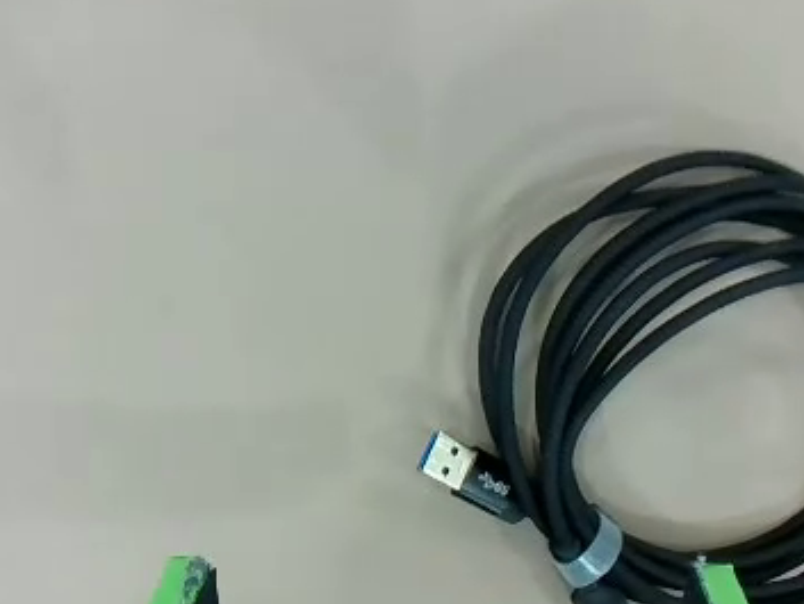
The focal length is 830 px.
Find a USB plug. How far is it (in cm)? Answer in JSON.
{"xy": [458, 466], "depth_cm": 21.7}
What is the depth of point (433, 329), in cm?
22.0
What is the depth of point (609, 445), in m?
0.230
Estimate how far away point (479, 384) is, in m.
0.224
